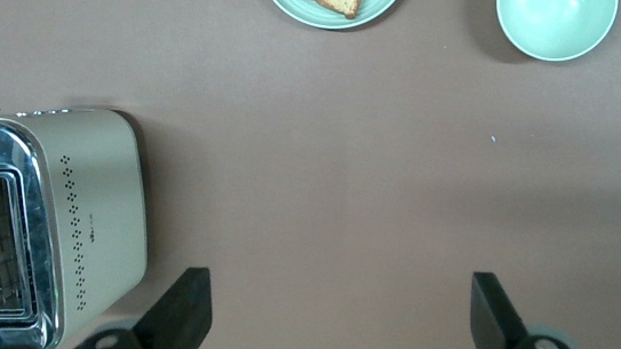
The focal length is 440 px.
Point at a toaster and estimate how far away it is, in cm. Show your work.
Location: (72, 195)
Opposite edges: (73, 109), (73, 334)
Size in the image = 334 − 109 = 225 px
Actual size ≈ 24.8 cm
Distance = focal length × actual size / size in the image = 440 × 24.8 / 225 = 48.5 cm
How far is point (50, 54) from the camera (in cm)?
58.9
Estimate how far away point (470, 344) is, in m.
0.601
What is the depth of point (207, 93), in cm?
58.4
